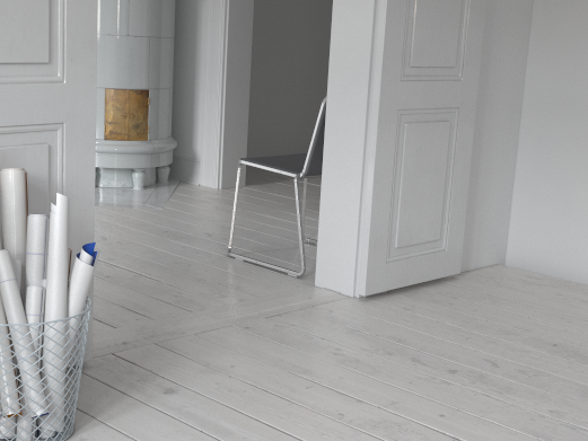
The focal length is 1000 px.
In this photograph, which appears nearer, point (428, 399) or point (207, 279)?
point (428, 399)

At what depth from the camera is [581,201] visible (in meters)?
4.58

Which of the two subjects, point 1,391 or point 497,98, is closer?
point 1,391

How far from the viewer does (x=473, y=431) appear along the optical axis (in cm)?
280

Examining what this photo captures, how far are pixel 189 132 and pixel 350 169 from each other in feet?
9.06

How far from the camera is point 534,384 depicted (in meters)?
3.21

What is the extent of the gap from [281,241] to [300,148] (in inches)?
125

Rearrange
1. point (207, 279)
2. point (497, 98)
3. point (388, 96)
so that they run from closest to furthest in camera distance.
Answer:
1. point (388, 96)
2. point (207, 279)
3. point (497, 98)

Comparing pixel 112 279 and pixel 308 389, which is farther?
pixel 112 279

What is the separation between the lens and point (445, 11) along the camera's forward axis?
13.4 ft

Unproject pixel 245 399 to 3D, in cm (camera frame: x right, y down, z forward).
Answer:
(-14, 53, 293)

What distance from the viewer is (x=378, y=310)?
12.9ft

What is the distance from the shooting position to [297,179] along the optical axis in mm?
4336

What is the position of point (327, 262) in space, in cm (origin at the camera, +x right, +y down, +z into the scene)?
(14, 17, 417)

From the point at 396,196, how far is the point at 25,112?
1777 millimetres

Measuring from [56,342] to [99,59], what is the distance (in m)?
3.74

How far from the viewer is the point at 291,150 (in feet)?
26.5

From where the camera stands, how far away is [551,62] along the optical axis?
4.62m

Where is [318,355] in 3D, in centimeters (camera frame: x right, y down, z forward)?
(8, 46, 336)

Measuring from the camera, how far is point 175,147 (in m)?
6.45

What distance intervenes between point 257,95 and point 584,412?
5.08 metres

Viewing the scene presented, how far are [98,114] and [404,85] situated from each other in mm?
2676

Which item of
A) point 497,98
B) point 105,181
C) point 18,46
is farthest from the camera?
point 105,181
